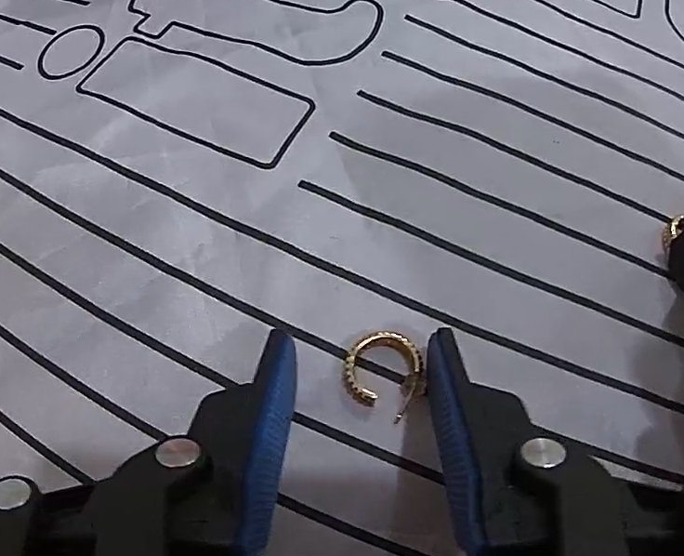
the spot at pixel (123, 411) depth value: 12.5 cm
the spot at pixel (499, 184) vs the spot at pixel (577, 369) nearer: the spot at pixel (577, 369)
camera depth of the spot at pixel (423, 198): 15.1 cm
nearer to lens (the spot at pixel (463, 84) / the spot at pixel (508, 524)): the spot at pixel (508, 524)
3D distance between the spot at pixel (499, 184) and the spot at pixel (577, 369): 5.5 cm
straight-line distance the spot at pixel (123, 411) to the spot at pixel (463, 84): 13.5 cm
